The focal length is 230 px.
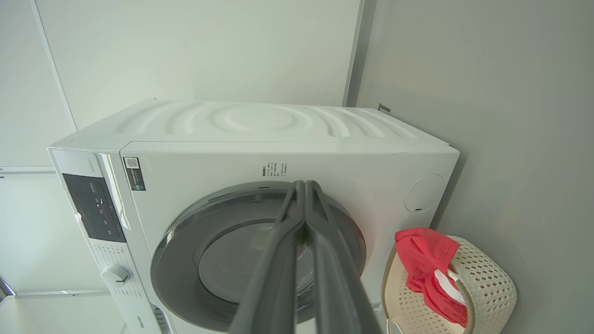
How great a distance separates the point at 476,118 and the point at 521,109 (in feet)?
0.265

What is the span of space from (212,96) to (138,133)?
1.517 feet

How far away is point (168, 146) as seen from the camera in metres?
0.391

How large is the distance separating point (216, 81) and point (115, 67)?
32.7 centimetres

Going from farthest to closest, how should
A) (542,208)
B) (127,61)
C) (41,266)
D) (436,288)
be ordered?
(41,266)
(127,61)
(436,288)
(542,208)

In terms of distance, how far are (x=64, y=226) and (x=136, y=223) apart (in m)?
0.920

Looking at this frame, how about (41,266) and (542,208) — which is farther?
(41,266)

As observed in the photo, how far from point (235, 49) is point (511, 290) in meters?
0.936

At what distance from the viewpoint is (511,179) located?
15.58 inches

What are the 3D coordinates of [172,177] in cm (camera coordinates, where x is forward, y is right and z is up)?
(39.0, -21.2, 0.7)

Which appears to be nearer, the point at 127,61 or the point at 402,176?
the point at 402,176

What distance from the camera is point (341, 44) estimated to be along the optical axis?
0.809 metres

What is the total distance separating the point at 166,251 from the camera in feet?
1.345

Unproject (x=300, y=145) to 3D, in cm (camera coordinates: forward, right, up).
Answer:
(42.4, 0.8, 6.6)

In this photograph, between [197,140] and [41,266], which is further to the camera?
[41,266]

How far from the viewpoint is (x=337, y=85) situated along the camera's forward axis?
2.882 feet

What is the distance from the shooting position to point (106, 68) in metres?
0.748

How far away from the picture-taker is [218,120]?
1.712 ft

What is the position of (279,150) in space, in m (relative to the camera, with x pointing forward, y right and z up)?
(0.406, -0.031, 0.056)

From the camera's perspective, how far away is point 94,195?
39.1 cm

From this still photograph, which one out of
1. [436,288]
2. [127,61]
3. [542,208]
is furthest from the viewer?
[127,61]

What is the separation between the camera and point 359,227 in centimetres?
48.6

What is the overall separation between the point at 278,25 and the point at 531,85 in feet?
2.281
